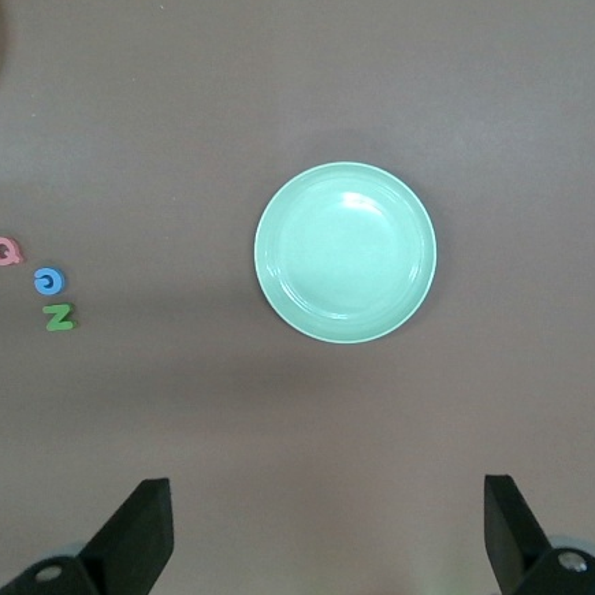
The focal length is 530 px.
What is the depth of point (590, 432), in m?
0.63
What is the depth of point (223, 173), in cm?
58.5
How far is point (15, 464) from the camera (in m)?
0.65
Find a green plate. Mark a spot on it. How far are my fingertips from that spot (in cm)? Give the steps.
Where the fingertips would meet: pixel (328, 486), depth ≈ 16.4 cm
Green plate: pixel (346, 237), depth ≈ 59.4 cm
Ahead = object depth - fingertip depth = 59.4 - 16.4 = 43.0 cm
Right of the fingertips ≈ -0.7 cm
Down from the fingertips ≈ -12.3 cm
Distance = sqrt(ahead^2 + right^2 + down^2) = sqrt(43.0^2 + (-0.7)^2 + (-12.3)^2) = 44.7 cm
